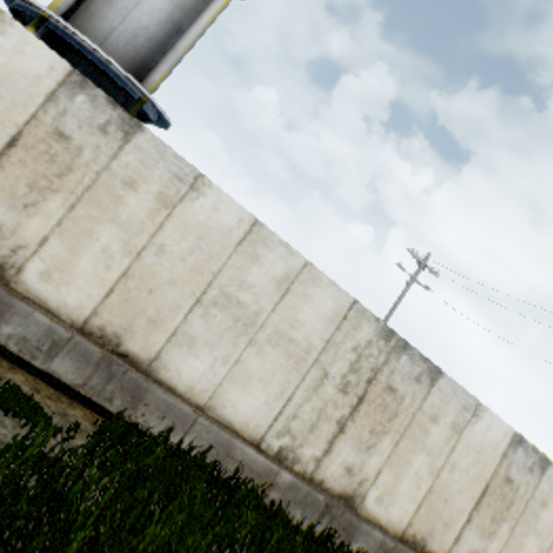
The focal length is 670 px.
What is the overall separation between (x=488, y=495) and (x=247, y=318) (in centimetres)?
663

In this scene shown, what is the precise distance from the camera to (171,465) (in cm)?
949

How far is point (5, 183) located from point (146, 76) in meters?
7.20

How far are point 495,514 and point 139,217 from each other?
9.50 meters

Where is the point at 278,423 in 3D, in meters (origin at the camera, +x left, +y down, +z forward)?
(-0.08, 2.38, 12.07)

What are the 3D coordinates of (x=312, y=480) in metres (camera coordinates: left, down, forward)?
(-0.68, 3.42, 12.56)

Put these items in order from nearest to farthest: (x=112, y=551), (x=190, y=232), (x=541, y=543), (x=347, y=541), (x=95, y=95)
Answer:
(x=112, y=551)
(x=95, y=95)
(x=190, y=232)
(x=347, y=541)
(x=541, y=543)

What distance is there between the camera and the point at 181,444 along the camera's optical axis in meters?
11.3

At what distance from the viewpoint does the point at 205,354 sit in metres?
11.3

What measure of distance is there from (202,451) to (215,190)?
4018mm

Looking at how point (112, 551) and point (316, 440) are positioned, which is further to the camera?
point (316, 440)

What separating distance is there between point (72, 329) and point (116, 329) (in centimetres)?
63

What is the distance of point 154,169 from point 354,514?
7.20 m

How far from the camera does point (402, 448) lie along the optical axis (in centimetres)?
1320

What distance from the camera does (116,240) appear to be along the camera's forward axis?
10344mm

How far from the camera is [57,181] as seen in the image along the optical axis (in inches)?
387

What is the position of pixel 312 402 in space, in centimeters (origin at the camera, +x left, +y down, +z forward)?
(-67, 208, 1224)

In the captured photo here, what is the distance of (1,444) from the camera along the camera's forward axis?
7.53 m

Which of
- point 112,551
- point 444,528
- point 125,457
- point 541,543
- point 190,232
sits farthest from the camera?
point 541,543

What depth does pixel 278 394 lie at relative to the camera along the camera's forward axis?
39.2 feet

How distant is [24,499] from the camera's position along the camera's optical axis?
5.63 m

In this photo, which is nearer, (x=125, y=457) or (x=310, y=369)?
(x=125, y=457)

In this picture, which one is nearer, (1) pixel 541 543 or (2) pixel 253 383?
(2) pixel 253 383
